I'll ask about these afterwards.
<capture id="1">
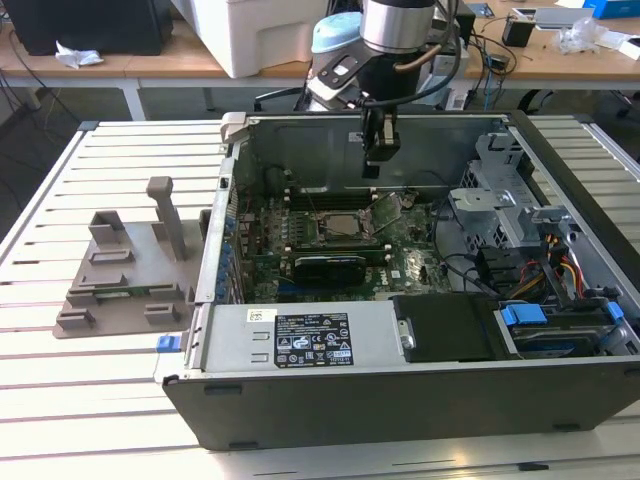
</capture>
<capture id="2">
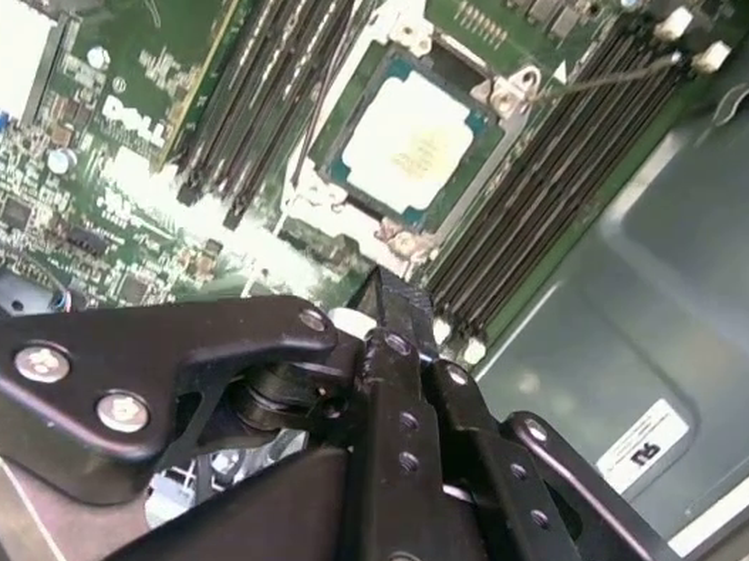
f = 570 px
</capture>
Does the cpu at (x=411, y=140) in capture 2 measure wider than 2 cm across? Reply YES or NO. YES
